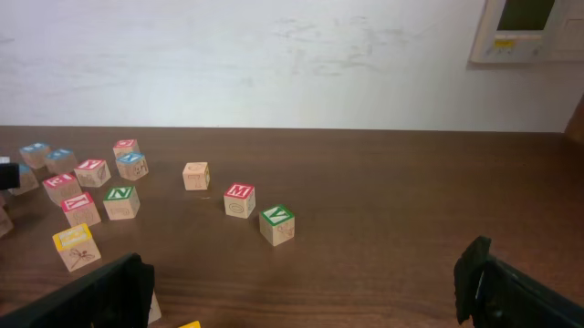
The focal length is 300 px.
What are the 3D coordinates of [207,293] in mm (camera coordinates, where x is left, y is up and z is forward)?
(78, -124, 280)

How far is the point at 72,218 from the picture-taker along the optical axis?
13.61 inches

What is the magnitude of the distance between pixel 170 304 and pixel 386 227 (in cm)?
25.1

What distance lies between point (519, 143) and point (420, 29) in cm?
29.7

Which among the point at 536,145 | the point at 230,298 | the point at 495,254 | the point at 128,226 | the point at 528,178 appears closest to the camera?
the point at 230,298

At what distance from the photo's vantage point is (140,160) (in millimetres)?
450

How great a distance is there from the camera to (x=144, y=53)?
21.84 inches

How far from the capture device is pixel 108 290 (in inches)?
2.86

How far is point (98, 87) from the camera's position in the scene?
1.927 ft

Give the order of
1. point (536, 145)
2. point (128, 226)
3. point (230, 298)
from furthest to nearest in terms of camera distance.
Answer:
point (536, 145)
point (128, 226)
point (230, 298)

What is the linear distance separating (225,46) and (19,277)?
44.3 centimetres

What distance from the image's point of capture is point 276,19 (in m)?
0.523

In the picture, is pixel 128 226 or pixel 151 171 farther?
pixel 151 171

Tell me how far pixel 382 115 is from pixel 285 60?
0.740 ft

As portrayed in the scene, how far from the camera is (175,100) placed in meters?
0.599

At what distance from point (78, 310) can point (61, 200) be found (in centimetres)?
42.0

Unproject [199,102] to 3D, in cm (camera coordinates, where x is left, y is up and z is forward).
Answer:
(18.3, 12.4, 60.0)

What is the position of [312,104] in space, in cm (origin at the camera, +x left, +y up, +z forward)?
(-4.7, 11.9, 59.7)

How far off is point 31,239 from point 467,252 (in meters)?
0.439

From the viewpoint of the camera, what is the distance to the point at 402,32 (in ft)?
1.730

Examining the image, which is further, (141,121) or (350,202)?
(141,121)

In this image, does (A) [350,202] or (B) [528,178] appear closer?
(A) [350,202]

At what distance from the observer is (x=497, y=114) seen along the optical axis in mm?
597
